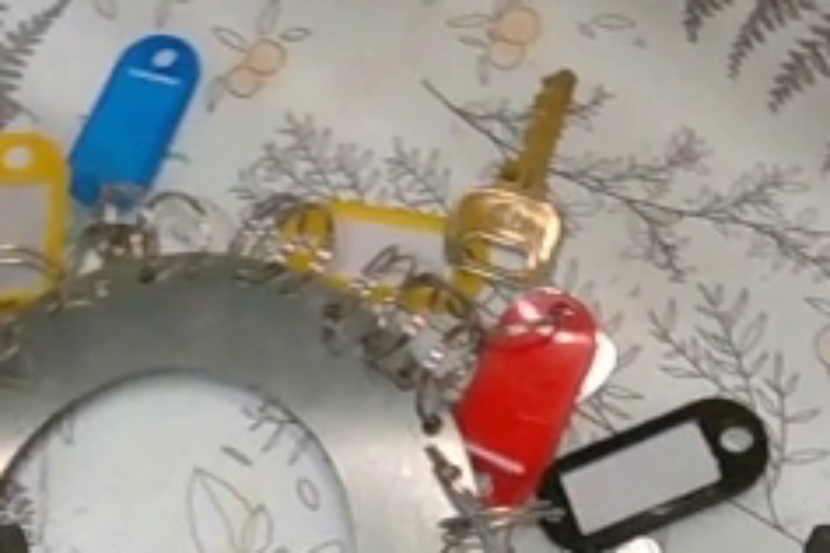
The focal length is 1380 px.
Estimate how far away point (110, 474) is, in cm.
30.7
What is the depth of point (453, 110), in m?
0.315
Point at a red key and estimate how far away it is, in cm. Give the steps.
Position in the image: (534, 369)
Edge pixels: (479, 488), (570, 295)
Size in the image = sqrt((570 - 479)^2 + (488 - 295)^2) = 213 px
Real size: about 4.5 cm
Depth = focal length * real size / size in the image = 1380 * 4.5 / 213 = 29.2 cm
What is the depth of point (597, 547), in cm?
27.5
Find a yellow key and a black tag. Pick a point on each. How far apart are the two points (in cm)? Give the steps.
Yellow key: pixel (19, 176), depth: about 29.9 cm
Black tag: pixel (695, 456), depth: about 27.7 cm
Difference across the image: about 15.5 cm
Depth difference = 29.9 - 27.7 = 2.2 cm
Total distance = sqrt(difference across the image^2 + depth difference^2) = sqrt(15.5^2 + 2.2^2) = 15.7 cm
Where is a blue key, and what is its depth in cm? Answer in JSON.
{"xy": [120, 145], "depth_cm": 32.5}
